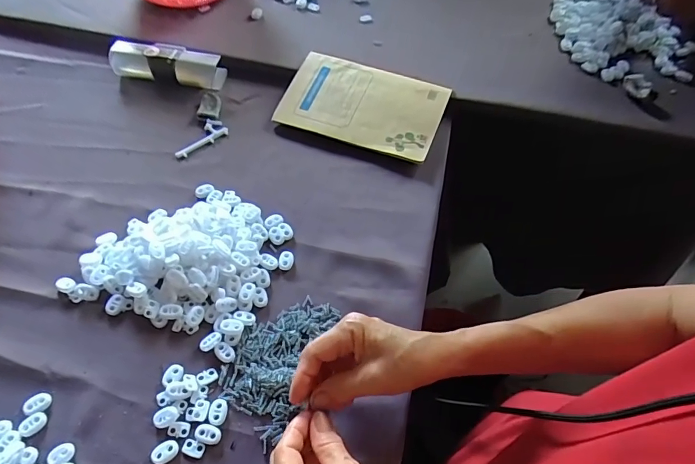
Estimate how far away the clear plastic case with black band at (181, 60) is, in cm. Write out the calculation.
Endpoints: (108, 54), (227, 73)
True size ~ 16.8 cm
Apparent size = sqrt((227 - 108)**2 + (73 - 54)**2) = 121 px
Focal length ~ 420 px
Depth = focal length * true size / apparent size = 420 * 16.8 / 121 = 58.3 cm
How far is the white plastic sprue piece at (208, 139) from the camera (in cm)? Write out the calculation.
Endpoints: (174, 157), (226, 127)
True size ~ 7.7 cm
Apparent size = sqrt((226 - 174)**2 + (157 - 127)**2) = 60 px
Depth = focal length * true size / apparent size = 420 * 7.7 / 60 = 53.9 cm
